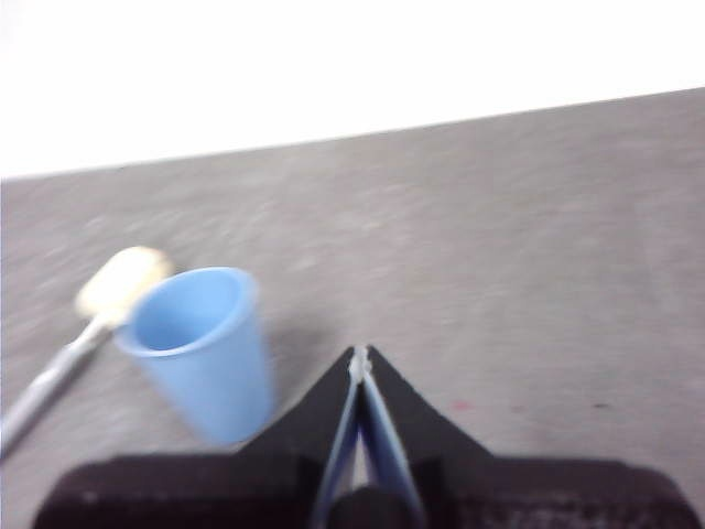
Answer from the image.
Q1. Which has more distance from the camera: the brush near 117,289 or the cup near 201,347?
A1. the brush

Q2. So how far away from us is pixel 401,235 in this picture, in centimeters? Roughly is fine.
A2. approx. 53 cm

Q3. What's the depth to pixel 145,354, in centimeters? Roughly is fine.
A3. approx. 28 cm

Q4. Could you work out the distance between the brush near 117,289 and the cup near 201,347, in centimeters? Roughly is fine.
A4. approx. 25 cm

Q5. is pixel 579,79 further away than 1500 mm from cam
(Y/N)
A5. N

